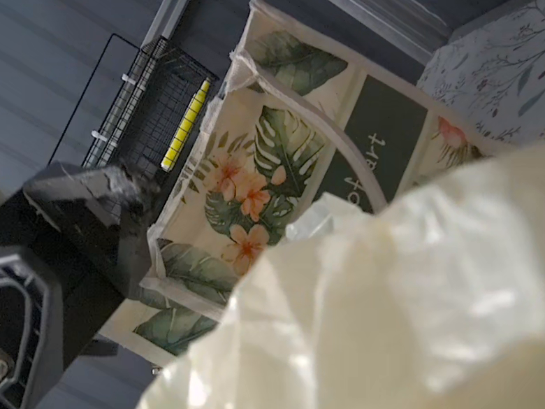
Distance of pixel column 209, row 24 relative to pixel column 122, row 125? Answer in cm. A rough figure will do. Somewhere around 20 centimetres.
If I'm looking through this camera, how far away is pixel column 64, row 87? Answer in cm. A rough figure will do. Close to 69 centimetres.
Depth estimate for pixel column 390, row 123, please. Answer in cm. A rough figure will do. The depth is 41 centimetres.
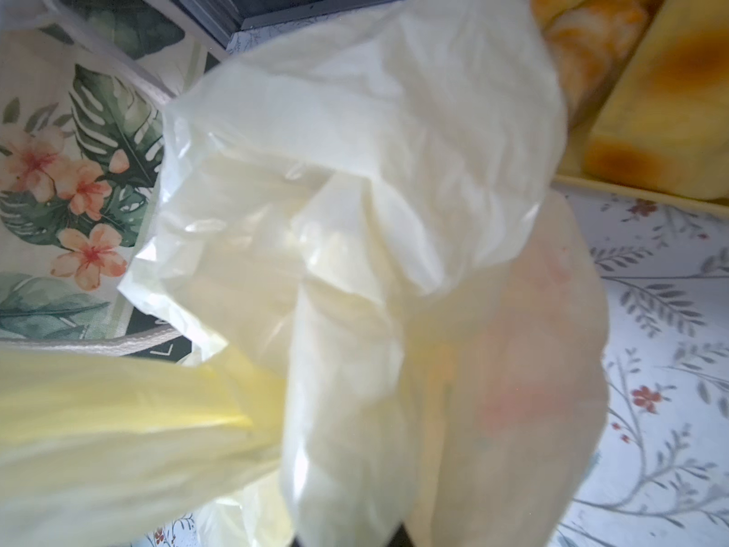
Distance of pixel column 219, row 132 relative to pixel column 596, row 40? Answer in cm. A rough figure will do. Somewhere around 25 centimetres.
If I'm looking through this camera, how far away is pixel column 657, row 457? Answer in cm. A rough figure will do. Close to 18 centimetres.
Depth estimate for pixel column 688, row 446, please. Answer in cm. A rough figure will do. The depth is 18 centimetres.
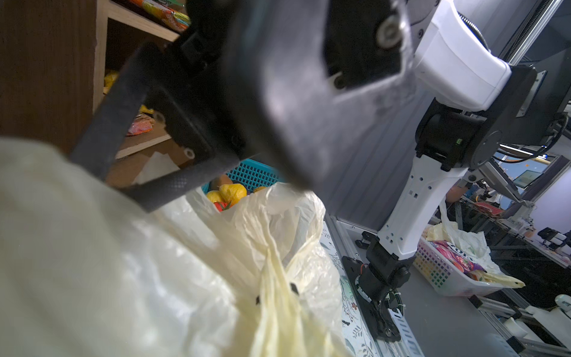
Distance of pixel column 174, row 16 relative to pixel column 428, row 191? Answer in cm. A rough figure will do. Somewhere around 50 centimetres.
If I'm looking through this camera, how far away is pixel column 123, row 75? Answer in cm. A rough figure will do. Close to 8 centimetres.
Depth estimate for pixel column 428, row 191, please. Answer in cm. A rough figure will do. The depth is 35 centimetres.
